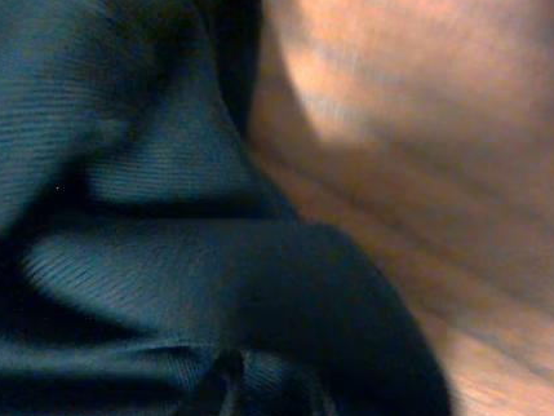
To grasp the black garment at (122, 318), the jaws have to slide left.
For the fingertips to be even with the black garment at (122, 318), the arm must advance 0.5 in.
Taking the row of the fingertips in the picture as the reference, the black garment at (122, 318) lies above it.
